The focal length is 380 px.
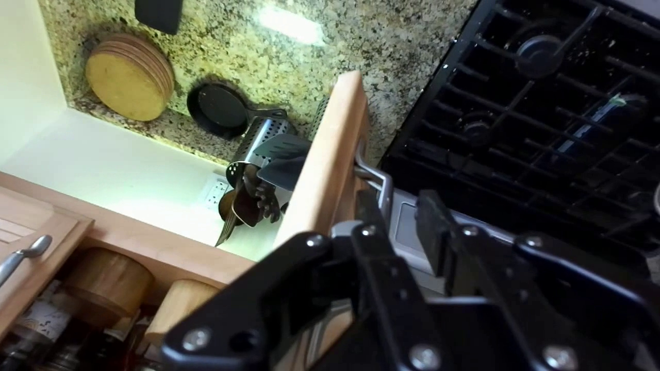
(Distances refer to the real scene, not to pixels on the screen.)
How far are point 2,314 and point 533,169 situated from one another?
947mm

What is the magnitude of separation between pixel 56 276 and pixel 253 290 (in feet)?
1.485

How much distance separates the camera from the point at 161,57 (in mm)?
859

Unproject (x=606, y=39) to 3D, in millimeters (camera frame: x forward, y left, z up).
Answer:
(657, -475, 254)

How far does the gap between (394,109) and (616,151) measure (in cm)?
47.7

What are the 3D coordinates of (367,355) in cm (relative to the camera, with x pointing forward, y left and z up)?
(8.0, -0.7, -3.6)

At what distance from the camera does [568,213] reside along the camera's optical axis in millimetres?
954

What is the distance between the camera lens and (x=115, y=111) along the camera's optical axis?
91.6cm

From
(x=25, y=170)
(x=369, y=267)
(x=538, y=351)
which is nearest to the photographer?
(x=538, y=351)

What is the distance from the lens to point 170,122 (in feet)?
3.146

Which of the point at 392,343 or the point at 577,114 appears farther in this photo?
the point at 577,114

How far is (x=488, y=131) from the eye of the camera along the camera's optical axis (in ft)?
2.710

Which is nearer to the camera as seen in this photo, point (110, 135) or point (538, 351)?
point (538, 351)

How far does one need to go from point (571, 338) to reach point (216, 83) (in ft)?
3.036

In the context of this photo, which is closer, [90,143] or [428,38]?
[428,38]

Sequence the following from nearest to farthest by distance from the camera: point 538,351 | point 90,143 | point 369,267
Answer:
point 538,351
point 369,267
point 90,143

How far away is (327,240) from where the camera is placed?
0.400ft

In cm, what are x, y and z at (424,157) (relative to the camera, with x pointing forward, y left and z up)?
(92.6, -22.5, 7.0)

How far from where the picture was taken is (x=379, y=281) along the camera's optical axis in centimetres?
9.4

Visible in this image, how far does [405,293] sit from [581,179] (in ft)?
3.162

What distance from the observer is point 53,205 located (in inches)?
17.24

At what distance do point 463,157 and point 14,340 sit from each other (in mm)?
850

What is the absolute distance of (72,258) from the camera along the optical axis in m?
0.451
